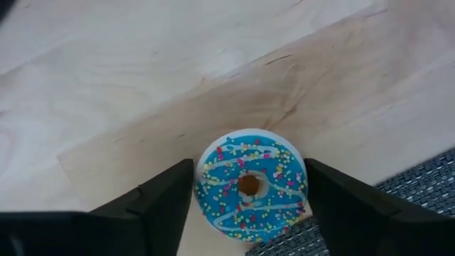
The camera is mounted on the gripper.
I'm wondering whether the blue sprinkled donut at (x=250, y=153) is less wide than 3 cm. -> No
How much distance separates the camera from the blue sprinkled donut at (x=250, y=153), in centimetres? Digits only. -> 8.7
